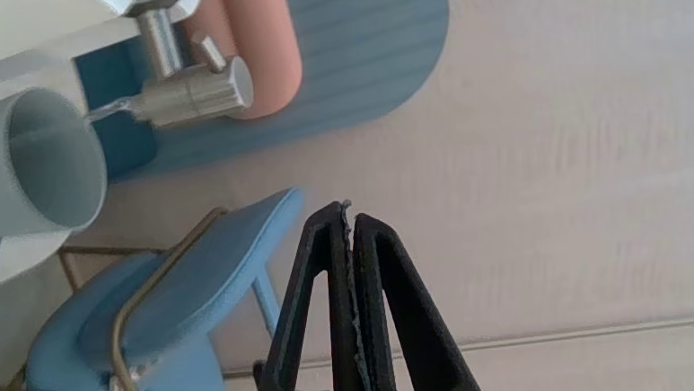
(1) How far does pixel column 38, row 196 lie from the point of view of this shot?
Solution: 0.36 m
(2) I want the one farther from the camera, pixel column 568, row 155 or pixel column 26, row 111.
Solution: pixel column 568, row 155
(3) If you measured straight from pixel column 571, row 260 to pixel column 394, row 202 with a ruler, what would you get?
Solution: 0.43 m
